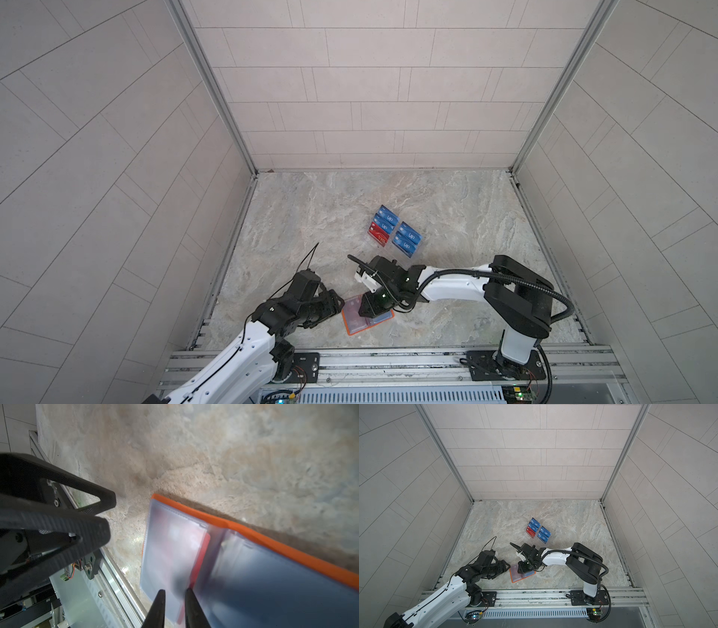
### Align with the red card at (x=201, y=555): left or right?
right

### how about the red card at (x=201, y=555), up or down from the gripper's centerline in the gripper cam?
up

